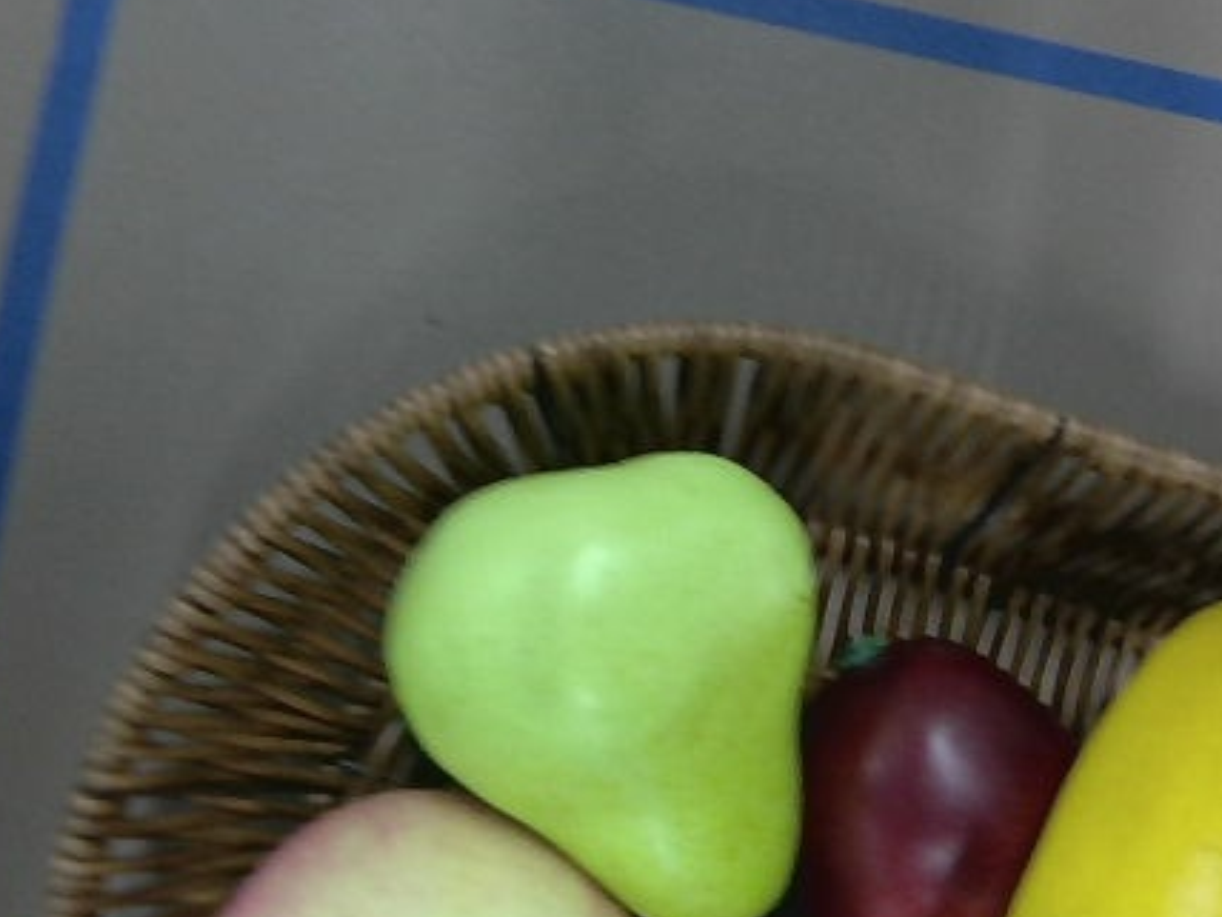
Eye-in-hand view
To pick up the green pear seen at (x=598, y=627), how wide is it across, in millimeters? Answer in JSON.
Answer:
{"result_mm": 72}
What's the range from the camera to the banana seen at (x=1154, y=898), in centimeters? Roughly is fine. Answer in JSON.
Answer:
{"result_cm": 20}
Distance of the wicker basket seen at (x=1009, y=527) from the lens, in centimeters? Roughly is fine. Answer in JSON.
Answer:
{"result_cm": 28}
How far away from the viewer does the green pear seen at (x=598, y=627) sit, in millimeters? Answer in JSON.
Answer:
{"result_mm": 214}
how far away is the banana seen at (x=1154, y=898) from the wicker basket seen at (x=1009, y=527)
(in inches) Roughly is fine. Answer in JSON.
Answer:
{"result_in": 4}
